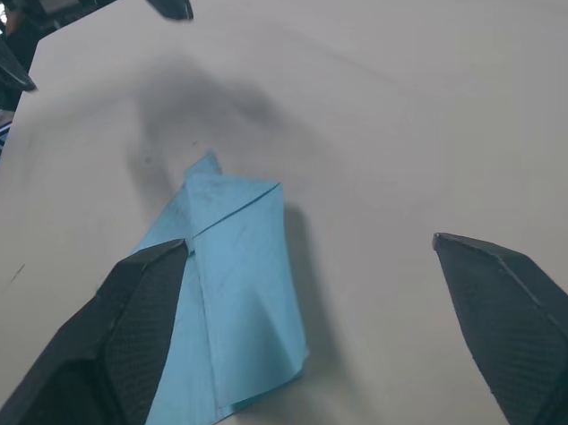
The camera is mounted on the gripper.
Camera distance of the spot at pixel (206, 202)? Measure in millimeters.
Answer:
176
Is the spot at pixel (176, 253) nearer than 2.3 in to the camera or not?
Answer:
Nope.
